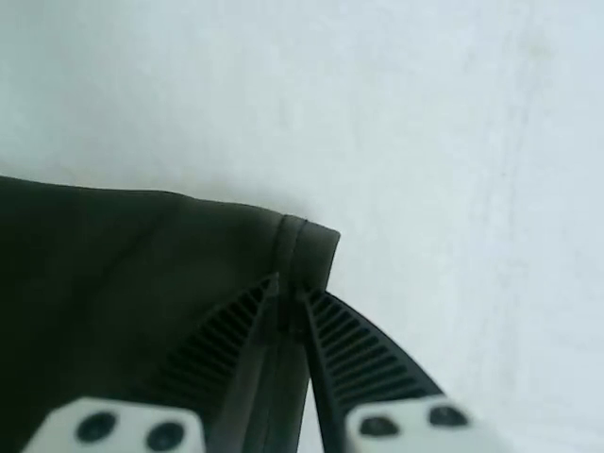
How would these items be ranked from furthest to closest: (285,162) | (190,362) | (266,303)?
(285,162) > (266,303) > (190,362)

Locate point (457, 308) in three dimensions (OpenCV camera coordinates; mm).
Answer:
(51, 29, 150)

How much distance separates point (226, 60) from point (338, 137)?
46 millimetres

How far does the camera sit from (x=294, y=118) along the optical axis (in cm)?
14.7

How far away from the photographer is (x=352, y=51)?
0.487 ft

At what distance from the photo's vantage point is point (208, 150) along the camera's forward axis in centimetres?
14.6

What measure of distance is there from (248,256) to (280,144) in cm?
4.1

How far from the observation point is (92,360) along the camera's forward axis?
13.5 centimetres

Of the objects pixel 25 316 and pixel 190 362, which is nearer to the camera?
pixel 190 362

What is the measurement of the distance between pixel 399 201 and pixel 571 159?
0.208 ft

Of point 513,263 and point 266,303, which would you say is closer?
point 266,303

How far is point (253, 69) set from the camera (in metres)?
0.146

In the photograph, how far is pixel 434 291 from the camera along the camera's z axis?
15.0 cm

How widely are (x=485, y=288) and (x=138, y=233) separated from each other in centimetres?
11.9

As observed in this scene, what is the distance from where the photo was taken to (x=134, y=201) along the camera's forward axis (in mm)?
134

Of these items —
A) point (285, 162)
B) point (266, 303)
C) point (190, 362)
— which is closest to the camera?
point (190, 362)

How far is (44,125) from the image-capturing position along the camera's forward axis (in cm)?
14.3

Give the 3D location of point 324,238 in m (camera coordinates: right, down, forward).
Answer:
(0.004, 0.004, 0.131)

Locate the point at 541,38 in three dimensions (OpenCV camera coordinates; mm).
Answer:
(82, -67, 152)

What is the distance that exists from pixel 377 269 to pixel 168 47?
10.4cm

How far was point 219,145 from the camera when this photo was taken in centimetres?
14.6

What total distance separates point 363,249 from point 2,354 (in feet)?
0.400

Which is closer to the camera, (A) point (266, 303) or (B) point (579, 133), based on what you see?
(A) point (266, 303)
